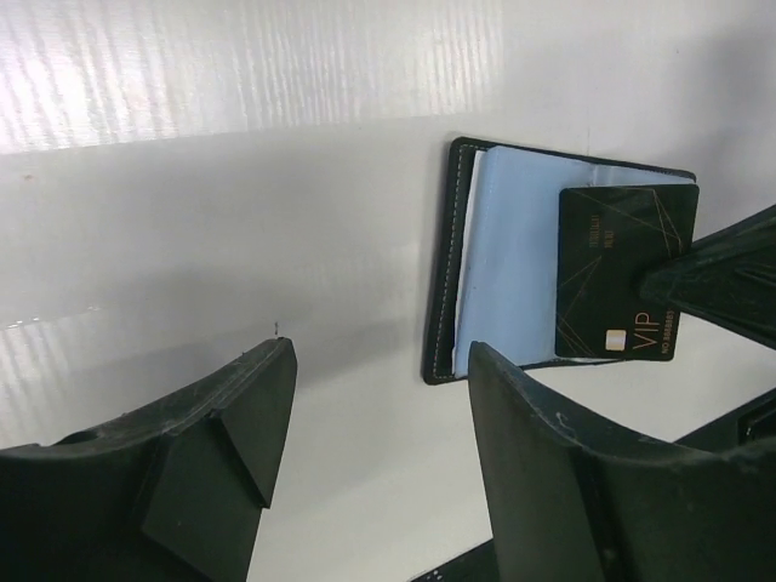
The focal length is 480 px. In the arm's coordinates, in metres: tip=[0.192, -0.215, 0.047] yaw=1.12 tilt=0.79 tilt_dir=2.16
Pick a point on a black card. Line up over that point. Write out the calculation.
Black card: pixel (623, 230)
Going straight down, the gripper lands at: (336, 316)
Gap right in the picture ~ 0.124 m
Gap up in the picture ~ 0.030 m
Picture right, in the arm's axes = (cos(yaw), sin(yaw)) = (cos(1.12), sin(1.12)) = (0.436, 0.900)
Picture up, in the arm's axes = (-sin(yaw), cos(yaw)) = (-0.900, 0.436)
Move = gap right * picture right + gap up * picture up = 0.124 * (0.436, 0.900) + 0.030 * (-0.900, 0.436) = (0.027, 0.125) m
Target = tip + move = (0.192, -0.215) + (0.027, 0.125) = (0.219, -0.090) m
Distance to move = sqrt(0.027**2 + 0.125**2) = 0.128 m
Lined up already (within 0.02 m)? 0.128 >= 0.02, so no
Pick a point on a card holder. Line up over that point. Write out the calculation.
Card holder: pixel (440, 324)
Going straight down, the gripper lands at: (336, 316)
Gap right in the picture ~ 0.044 m
Gap up in the picture ~ -0.008 m
Picture right, in the arm's axes = (cos(yaw), sin(yaw)) = (cos(1.12), sin(1.12)) = (0.436, 0.900)
Picture up, in the arm's axes = (-sin(yaw), cos(yaw)) = (-0.900, 0.436)
Move = gap right * picture right + gap up * picture up = 0.044 * (0.436, 0.900) + (-0.008) * (-0.900, 0.436) = (0.026, 0.036) m
Target = tip + move = (0.192, -0.215) + (0.026, 0.036) = (0.218, -0.179) m
Distance to move = sqrt(0.026**2 + 0.036**2) = 0.044 m
Lined up already (within 0.02 m)? 0.044 >= 0.02, so no
